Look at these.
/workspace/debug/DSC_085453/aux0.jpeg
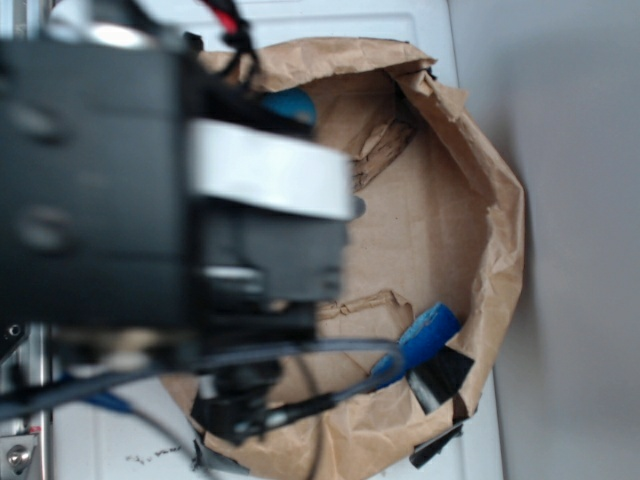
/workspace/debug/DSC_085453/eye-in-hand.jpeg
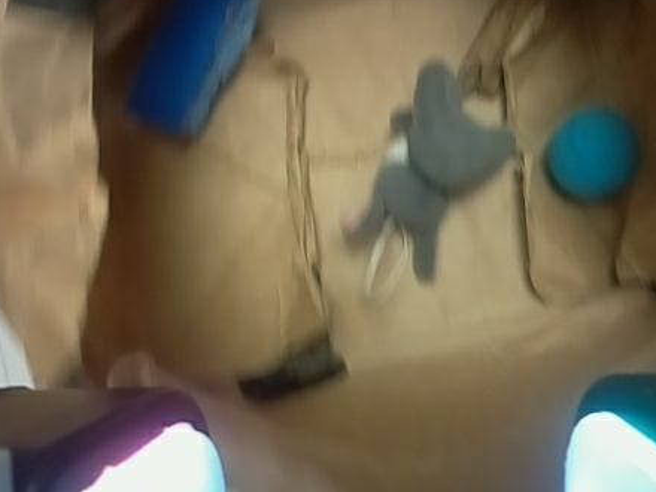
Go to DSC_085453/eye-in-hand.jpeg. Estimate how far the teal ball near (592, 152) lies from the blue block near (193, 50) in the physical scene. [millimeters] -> 177 mm
